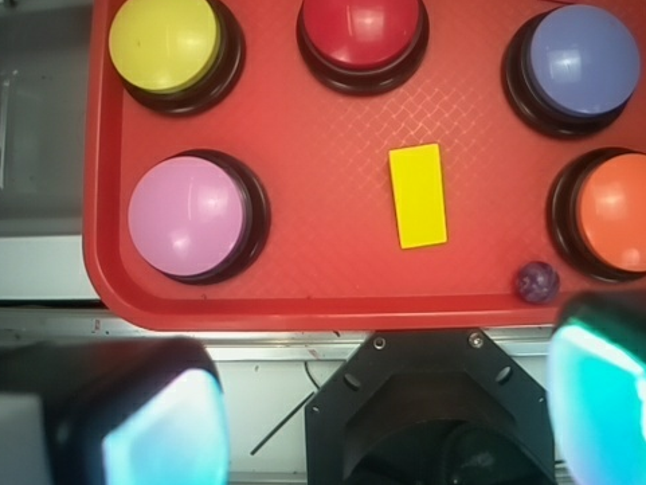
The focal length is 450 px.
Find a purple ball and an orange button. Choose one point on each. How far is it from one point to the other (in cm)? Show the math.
Purple ball: at (536, 285), depth: about 26.6 cm
Orange button: at (634, 204), depth: about 25.6 cm
Offset in the image plane: about 7.4 cm
Depth offset = 26.6 - 25.6 = 1.0 cm
Straight-line distance = sqrt(offset in the image plane^2 + depth offset^2) = sqrt(7.4^2 + 1.0^2) = 7.5 cm
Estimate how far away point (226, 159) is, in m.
0.278
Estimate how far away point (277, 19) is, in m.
0.299
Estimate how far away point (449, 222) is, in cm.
29.0
